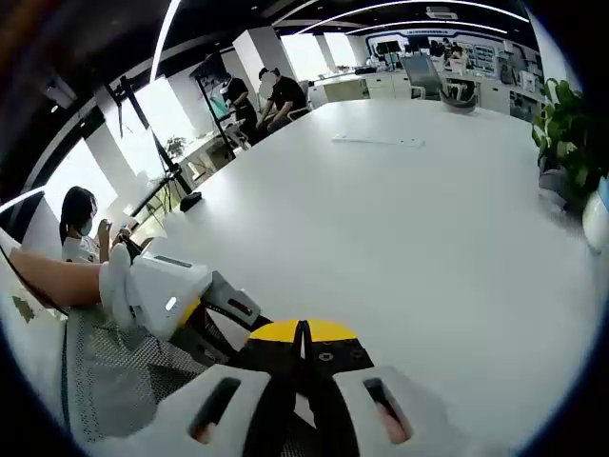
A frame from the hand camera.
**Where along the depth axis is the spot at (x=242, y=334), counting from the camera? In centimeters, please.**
about 24.3 cm

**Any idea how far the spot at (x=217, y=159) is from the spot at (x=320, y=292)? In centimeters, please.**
about 296.1 cm

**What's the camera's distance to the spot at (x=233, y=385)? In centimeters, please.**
about 5.1 cm

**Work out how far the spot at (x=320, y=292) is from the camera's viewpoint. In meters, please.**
about 0.259 m

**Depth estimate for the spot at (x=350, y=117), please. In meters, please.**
about 0.763 m

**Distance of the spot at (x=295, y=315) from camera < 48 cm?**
yes

